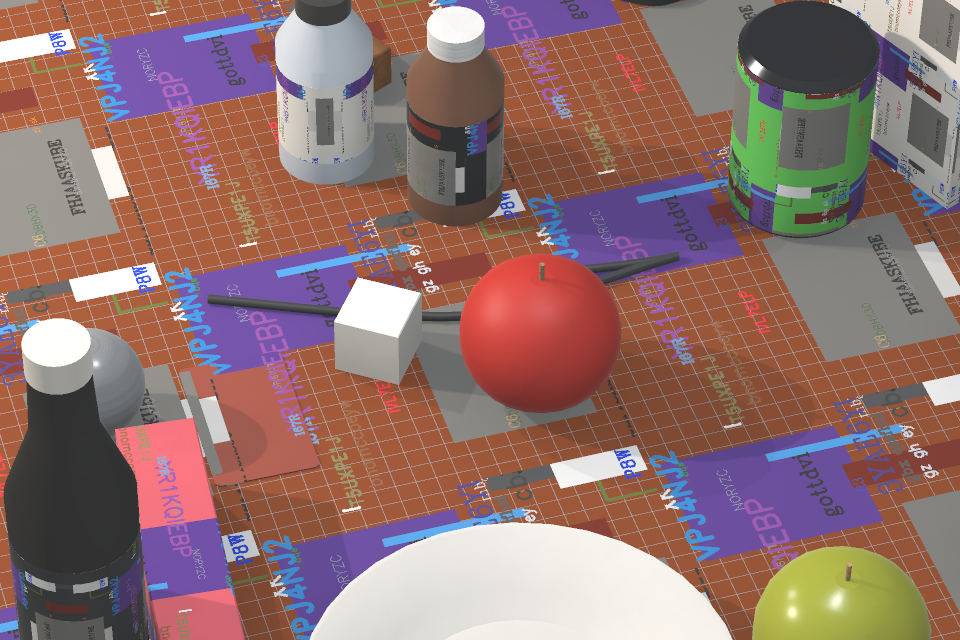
how far away is the cube at (378, 331) from the camera in this shot
No need to be exact.
Answer: It's about 195 centimetres away.
is the camera less than 130 centimetres away from point (350, 119)
True or false?
Answer: false
The bottle at (72, 503) and the cube at (378, 331): distance? No need to be exact.
Answer: Roughly 29 centimetres in a straight line.
distance camera point (119, 440)
No need to be exact.
Answer: Approximately 187 centimetres.
Give the depth of point (623, 23) relative to the camera. No need to be exact.
Answer: Approximately 218 centimetres.
